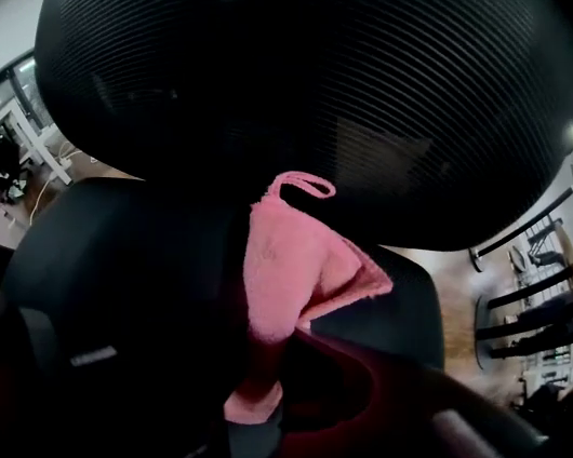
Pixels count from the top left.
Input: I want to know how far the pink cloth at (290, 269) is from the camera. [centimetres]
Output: about 9.1 cm
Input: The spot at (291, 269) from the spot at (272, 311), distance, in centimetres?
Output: about 2.7 cm
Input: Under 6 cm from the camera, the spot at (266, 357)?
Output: no
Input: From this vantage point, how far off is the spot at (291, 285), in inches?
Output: about 3.5 in
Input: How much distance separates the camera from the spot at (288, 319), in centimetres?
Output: about 8.6 cm
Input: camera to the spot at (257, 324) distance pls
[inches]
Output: about 3.3 in
